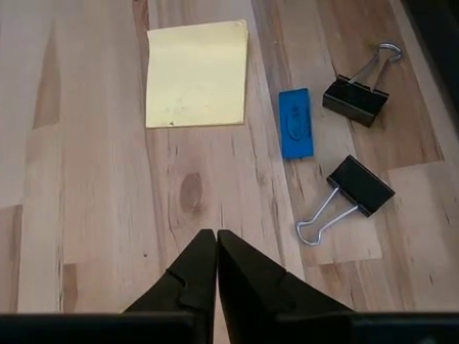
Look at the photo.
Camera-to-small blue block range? Approx. 8.3 inches.
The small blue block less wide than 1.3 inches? Yes.
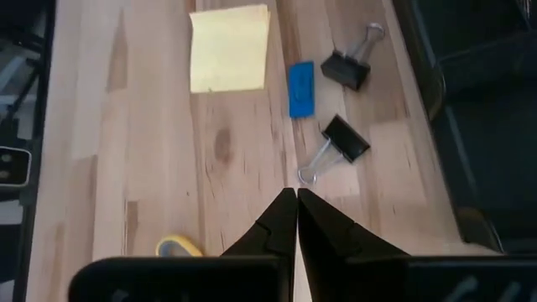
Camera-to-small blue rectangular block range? Approx. 8.9 inches.
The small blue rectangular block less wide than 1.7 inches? Yes.
